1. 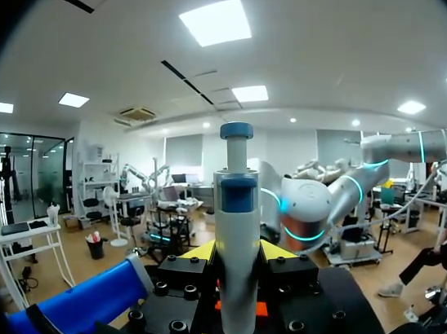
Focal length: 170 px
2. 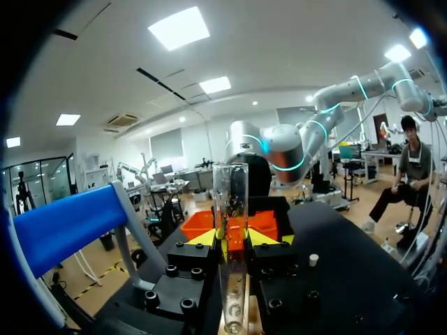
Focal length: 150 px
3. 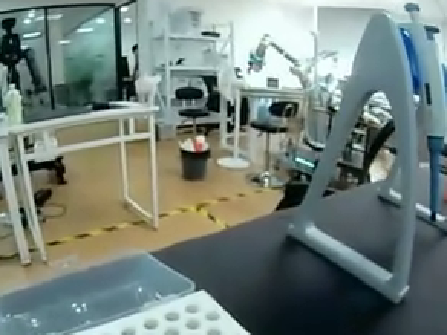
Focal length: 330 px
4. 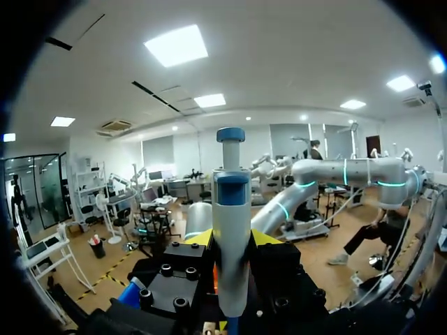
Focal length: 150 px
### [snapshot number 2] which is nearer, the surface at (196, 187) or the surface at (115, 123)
surface at (115, 123)

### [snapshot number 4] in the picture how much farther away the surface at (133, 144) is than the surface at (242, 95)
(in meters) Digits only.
2.49

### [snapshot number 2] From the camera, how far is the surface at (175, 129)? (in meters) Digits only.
5.37

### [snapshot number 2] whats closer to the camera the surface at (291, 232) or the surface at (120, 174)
surface at (291, 232)

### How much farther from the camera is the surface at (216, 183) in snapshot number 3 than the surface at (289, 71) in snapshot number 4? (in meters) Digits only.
0.99

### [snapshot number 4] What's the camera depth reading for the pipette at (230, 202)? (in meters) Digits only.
0.08

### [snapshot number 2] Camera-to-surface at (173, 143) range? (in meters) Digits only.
5.47

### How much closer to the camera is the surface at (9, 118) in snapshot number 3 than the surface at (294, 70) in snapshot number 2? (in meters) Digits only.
0.93

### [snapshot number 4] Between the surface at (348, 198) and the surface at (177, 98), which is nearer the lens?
surface at (177, 98)

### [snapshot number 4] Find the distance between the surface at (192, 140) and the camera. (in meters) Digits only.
5.31

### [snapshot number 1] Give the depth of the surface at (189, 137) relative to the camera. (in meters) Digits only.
5.93

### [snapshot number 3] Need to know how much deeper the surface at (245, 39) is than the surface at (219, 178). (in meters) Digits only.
2.56

